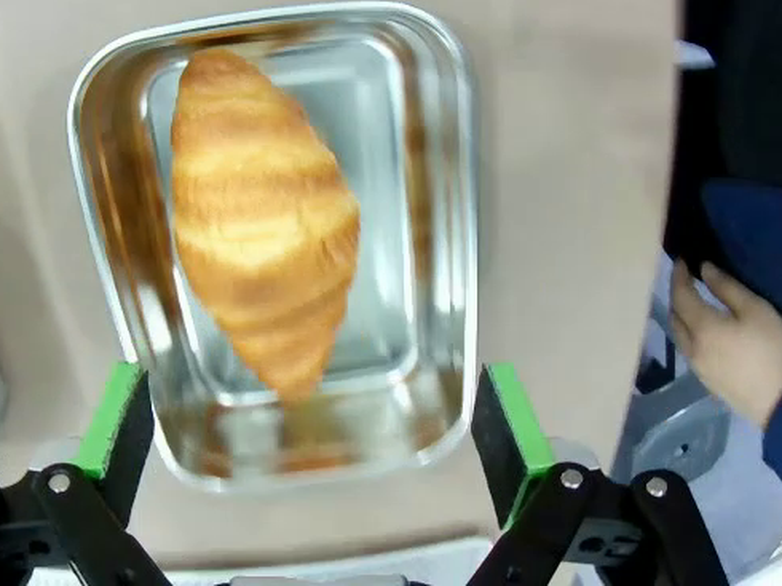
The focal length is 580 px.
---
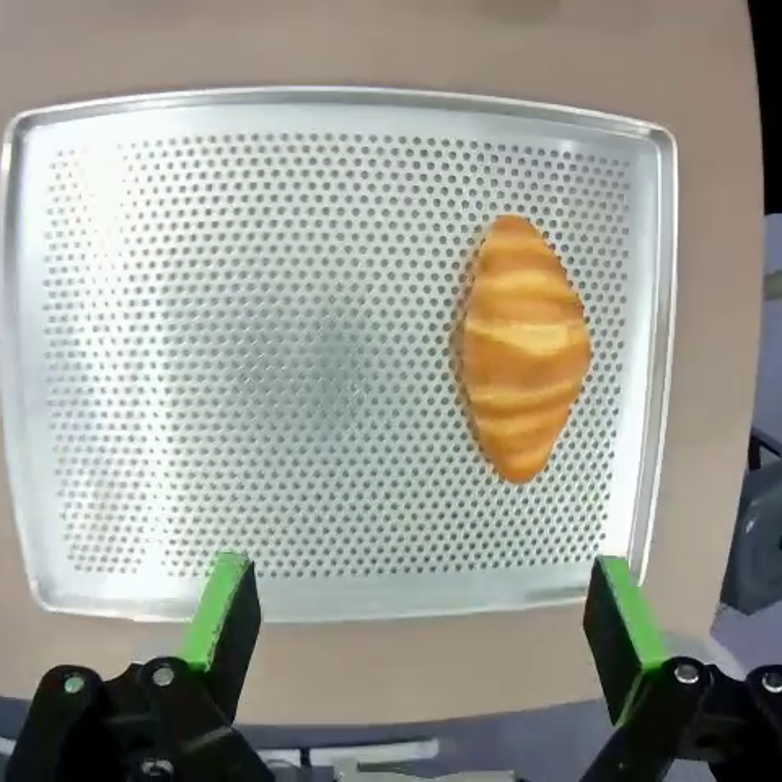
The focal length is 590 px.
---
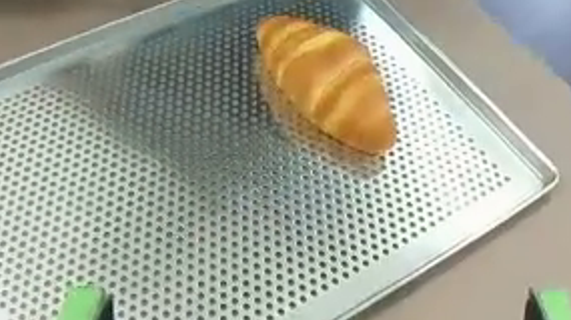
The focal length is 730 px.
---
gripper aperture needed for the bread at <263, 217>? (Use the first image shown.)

Looks like 6.7 cm.

